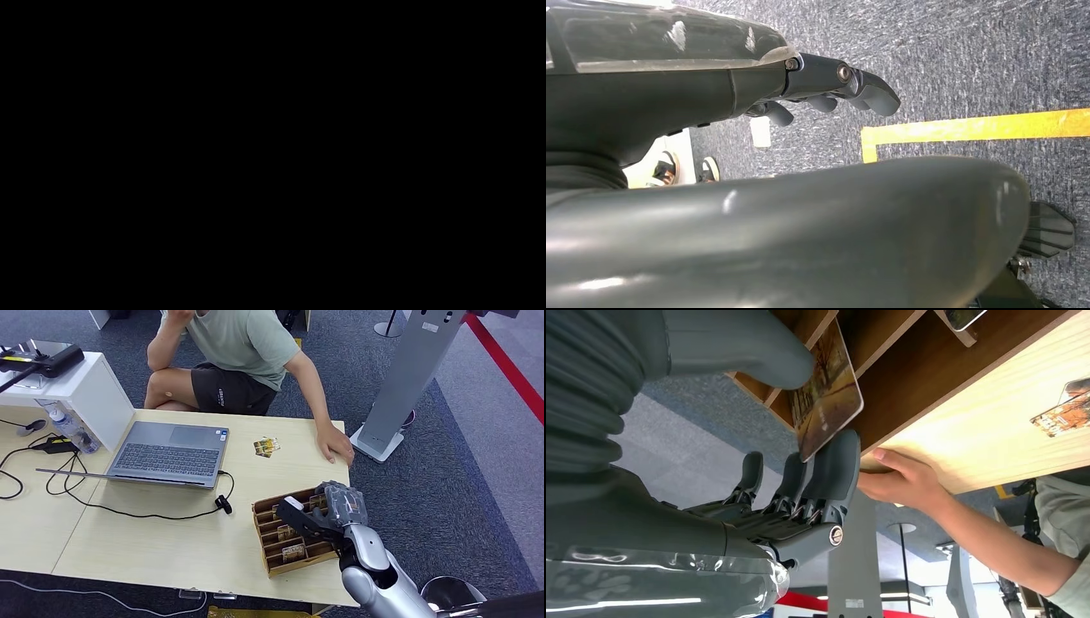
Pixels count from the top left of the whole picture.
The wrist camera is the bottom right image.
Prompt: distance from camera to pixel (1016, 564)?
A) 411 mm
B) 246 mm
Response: A

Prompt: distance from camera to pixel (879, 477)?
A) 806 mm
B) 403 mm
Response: B

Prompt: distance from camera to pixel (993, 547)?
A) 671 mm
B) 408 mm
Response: B

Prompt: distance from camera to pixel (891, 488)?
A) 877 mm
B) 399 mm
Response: B

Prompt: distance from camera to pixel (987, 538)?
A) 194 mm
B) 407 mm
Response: B

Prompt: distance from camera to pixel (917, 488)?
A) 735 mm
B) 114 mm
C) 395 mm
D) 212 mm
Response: C

